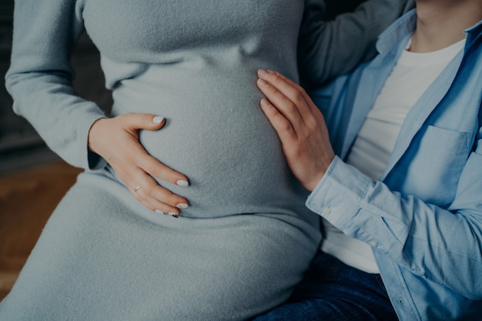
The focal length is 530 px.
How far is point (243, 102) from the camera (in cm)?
84.6
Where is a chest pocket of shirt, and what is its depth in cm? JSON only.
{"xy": [434, 164], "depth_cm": 87.1}
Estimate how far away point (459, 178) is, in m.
0.868
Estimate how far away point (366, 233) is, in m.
0.864
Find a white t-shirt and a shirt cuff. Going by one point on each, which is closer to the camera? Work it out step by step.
White t-shirt: at (386, 136), depth ≈ 99.2 cm
Shirt cuff: at (339, 194), depth ≈ 86.4 cm
Compare the depths: 86.4 < 99.2
Closer: shirt cuff
